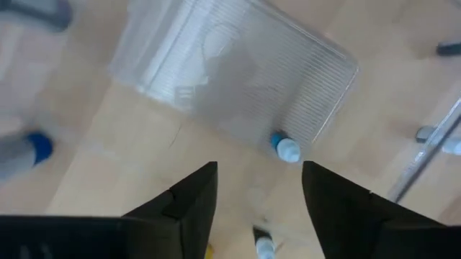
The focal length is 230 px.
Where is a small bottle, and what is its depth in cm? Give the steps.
Location: (26, 150)
Edge pixels: (23, 134), (27, 169)
Apparent span = √((27 − 23)² + (169 − 134)²) = 35 px
Actual span ≈ 3.1 cm
Depth = focal length × actual span ÷ apparent span = 230 × 3.1 ÷ 35 = 20.4 cm
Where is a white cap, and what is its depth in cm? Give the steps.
Location: (289, 150)
Edge pixels: (276, 150), (300, 150)
Apparent span = 300 − 276 = 24 px
Actual span ≈ 2.1 cm
Depth = focal length × actual span ÷ apparent span = 230 × 2.1 ÷ 24 = 20.1 cm
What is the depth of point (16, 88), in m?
0.206
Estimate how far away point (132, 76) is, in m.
0.212
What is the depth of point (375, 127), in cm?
24.1
